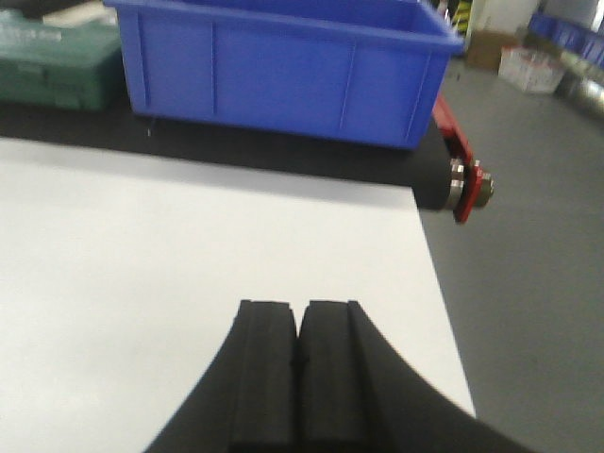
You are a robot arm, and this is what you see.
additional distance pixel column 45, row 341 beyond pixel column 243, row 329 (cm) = 30.5
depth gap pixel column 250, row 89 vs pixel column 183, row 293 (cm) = 20.8
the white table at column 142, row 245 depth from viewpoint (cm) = 52.1
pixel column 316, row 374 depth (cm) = 8.8
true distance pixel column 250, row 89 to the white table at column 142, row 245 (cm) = 28.3
